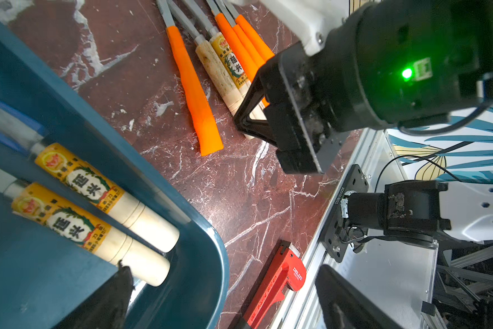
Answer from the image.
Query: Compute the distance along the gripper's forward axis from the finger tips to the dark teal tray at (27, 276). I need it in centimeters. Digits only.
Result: 2.9
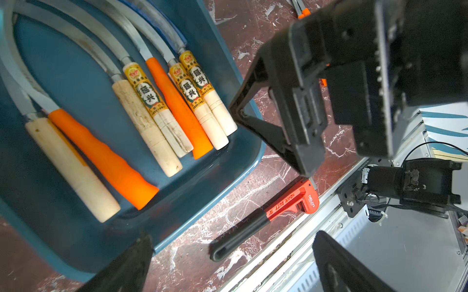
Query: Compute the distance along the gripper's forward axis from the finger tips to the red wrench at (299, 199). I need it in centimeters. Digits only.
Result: 16.2
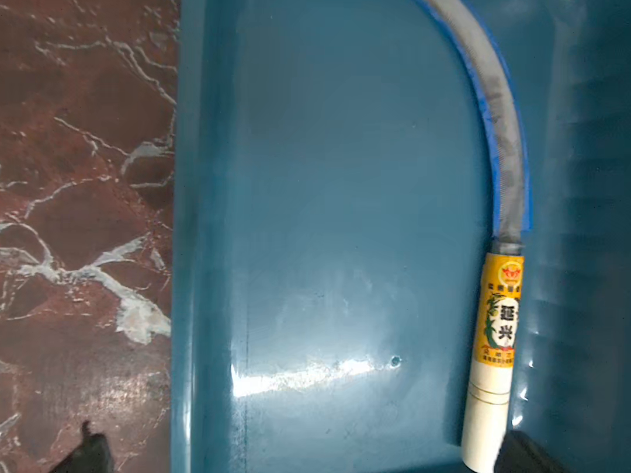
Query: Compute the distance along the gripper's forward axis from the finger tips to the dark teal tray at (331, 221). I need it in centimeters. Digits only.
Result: 13.4
